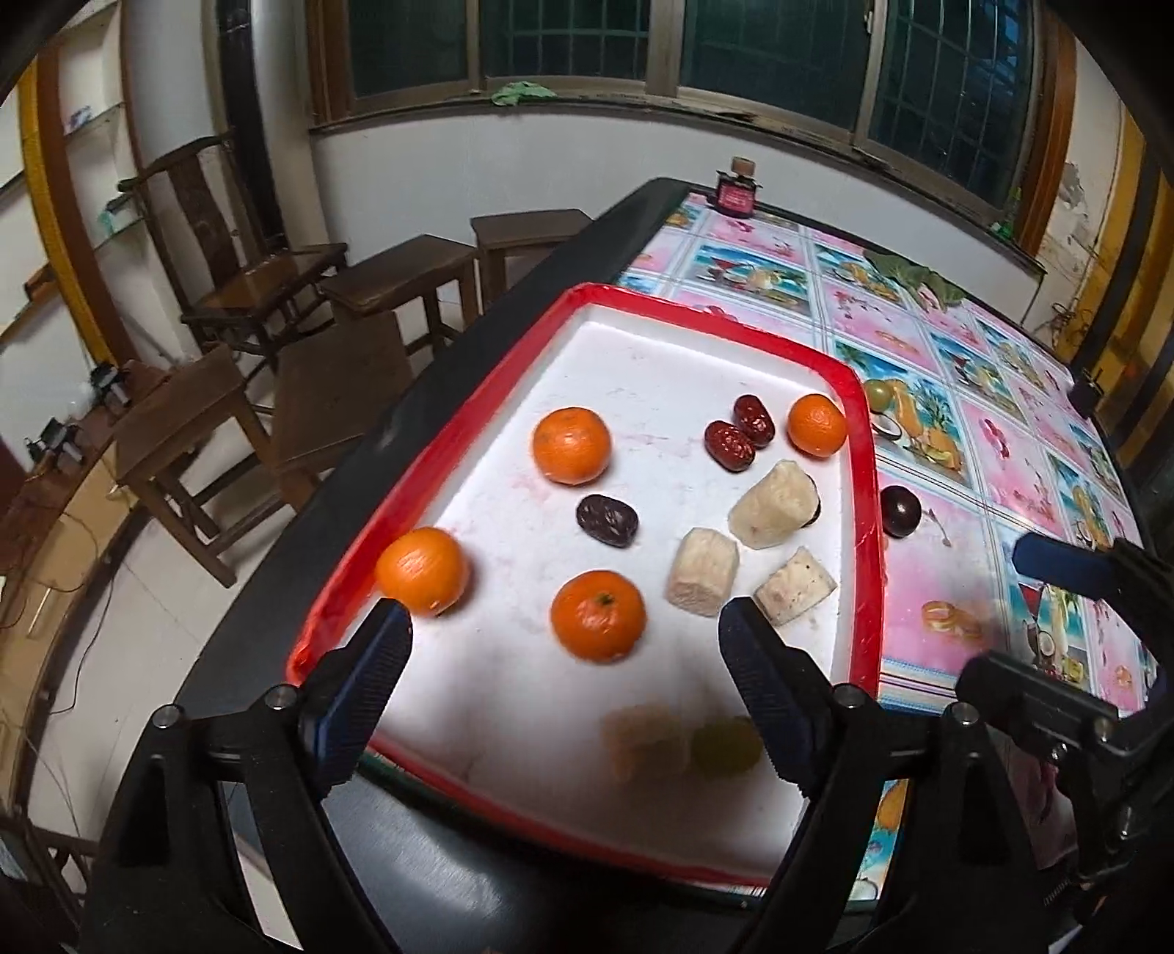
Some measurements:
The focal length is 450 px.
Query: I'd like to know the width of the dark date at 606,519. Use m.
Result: Looks like 0.020 meters.
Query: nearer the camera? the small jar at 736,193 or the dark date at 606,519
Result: The nearer one is the dark date.
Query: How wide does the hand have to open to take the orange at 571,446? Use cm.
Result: Something like 3.7 centimeters.
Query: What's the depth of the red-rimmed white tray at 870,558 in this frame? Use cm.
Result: The red-rimmed white tray at 870,558 sits about 17.3 centimeters away.
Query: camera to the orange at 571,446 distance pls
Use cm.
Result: 19.8 centimeters from the camera.
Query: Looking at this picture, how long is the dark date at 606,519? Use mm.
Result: It's 28 millimeters long.
